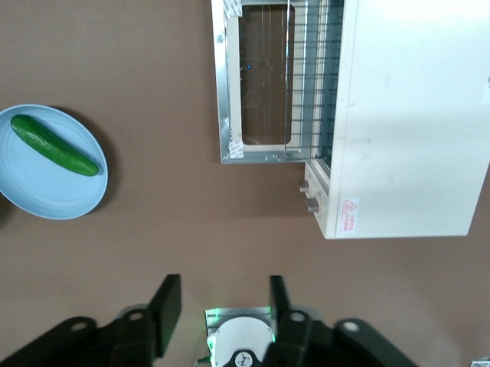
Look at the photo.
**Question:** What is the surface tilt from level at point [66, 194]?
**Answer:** ~1°

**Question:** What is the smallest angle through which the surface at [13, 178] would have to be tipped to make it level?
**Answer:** ~20°

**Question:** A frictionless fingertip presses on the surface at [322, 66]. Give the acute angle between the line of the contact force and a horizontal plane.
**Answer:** ~67°

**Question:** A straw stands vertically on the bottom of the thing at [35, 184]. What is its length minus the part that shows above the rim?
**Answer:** ~0.6 in

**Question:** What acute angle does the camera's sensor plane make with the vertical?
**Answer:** ~68°

